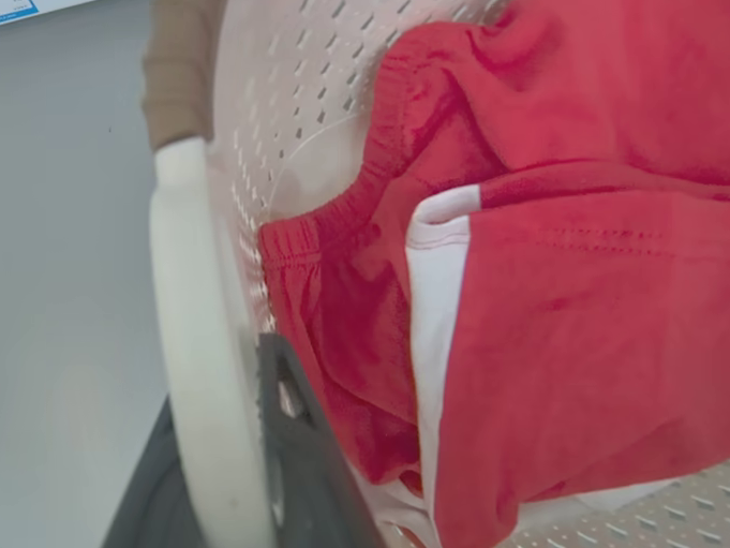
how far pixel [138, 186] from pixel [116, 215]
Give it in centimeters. 1.6 cm.
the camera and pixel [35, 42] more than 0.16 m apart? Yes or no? Yes.
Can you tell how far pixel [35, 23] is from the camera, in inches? 7.9 in.
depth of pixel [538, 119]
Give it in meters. 0.181 m.
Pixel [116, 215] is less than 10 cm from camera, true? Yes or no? No.
